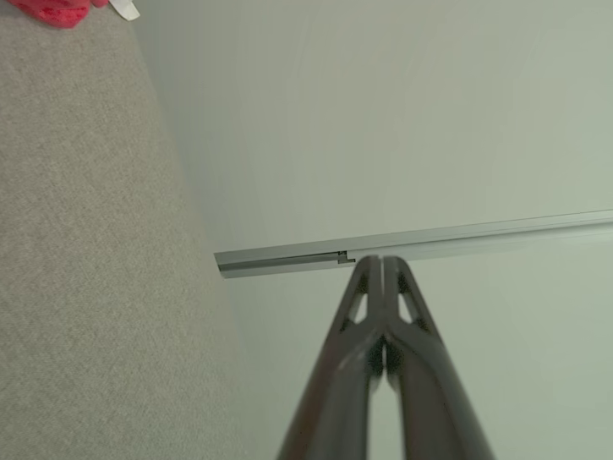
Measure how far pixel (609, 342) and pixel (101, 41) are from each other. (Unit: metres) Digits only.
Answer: 0.913
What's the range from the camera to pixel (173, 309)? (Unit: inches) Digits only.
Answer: 13.7
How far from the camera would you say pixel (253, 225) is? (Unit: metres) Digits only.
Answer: 0.686
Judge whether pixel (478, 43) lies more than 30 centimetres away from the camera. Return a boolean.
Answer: true
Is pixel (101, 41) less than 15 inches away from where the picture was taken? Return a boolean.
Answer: true
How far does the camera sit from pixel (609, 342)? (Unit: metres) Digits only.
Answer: 0.732
